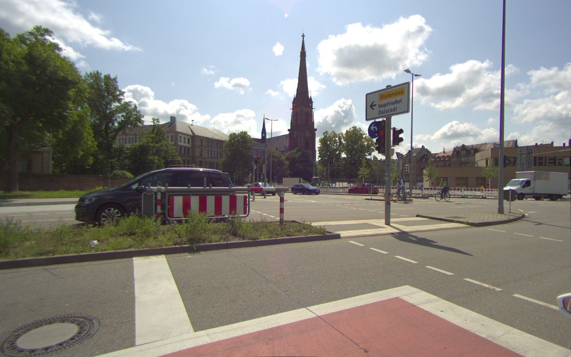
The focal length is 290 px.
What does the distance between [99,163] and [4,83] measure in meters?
62.7

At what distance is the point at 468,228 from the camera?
9.27 metres

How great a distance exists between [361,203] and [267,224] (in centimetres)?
1093

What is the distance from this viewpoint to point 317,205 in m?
15.7

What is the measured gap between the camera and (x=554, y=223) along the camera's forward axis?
11135 mm

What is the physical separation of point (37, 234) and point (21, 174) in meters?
39.2

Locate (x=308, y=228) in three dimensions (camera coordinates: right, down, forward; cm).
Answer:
(56, 122, 776)

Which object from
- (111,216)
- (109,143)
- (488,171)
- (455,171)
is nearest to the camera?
(111,216)

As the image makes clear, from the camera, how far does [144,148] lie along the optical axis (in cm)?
5964

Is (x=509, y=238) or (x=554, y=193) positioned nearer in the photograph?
(x=509, y=238)

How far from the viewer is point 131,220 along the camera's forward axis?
6725 mm

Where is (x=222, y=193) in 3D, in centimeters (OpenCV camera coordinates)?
(-173, 34, 781)

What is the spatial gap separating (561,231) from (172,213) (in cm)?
1181

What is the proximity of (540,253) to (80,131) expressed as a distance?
44.1 metres

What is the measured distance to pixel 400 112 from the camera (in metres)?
9.59

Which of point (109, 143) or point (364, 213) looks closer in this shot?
point (364, 213)

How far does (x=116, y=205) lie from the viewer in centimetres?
794

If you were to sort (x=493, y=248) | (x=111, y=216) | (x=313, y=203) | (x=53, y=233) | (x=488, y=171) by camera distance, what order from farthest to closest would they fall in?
(x=488, y=171) → (x=313, y=203) → (x=111, y=216) → (x=493, y=248) → (x=53, y=233)

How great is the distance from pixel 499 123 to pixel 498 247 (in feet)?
33.0

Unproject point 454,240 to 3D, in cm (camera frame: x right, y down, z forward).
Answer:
(423, 146, 742)

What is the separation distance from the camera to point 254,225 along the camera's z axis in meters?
7.78

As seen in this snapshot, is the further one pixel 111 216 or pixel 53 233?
pixel 111 216

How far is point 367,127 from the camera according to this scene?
10.6 m
